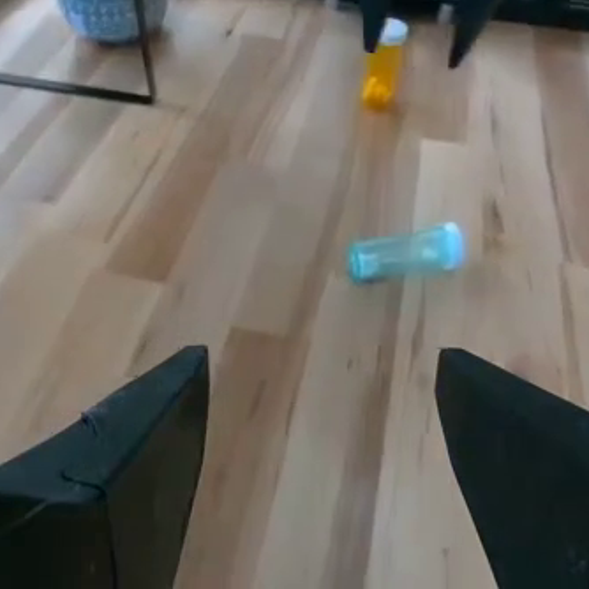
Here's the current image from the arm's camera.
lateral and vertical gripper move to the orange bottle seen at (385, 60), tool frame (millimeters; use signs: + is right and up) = (63, 61)
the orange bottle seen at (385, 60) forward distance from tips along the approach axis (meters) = 0.344
